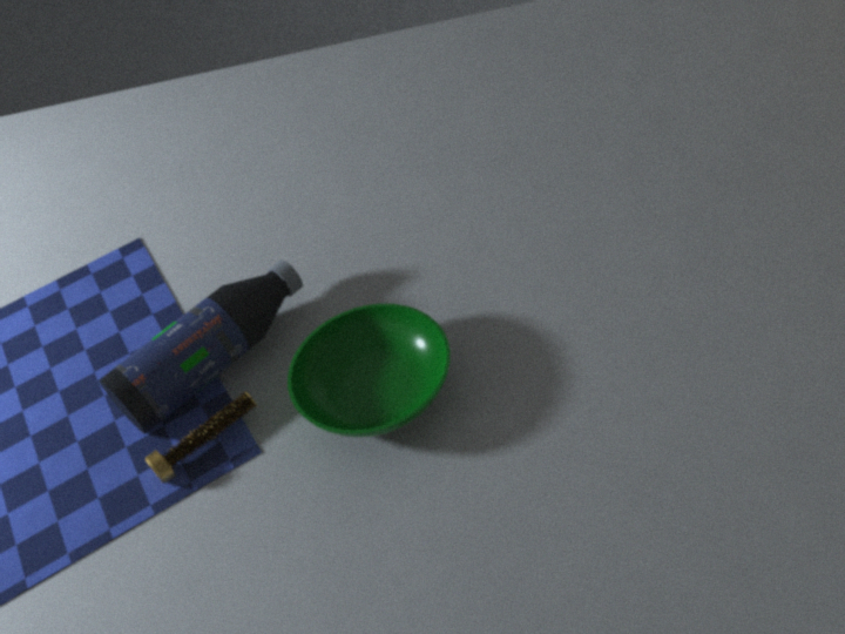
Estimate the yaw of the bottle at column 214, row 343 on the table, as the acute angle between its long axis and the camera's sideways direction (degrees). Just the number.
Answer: 45
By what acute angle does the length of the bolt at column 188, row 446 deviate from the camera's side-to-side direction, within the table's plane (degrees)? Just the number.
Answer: 41
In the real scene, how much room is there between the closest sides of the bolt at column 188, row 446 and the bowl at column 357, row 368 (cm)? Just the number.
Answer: 3.5
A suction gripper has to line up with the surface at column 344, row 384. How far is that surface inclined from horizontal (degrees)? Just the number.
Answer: 1
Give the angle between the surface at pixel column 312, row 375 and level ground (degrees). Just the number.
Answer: 47
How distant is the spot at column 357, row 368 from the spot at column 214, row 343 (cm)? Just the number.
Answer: 11.4
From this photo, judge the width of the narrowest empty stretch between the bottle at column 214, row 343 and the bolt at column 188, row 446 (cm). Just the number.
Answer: 2.3
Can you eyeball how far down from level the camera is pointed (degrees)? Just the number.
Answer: 46
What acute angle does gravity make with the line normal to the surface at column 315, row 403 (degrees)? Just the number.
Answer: 43
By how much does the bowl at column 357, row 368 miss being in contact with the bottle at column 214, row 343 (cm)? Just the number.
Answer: 4.6
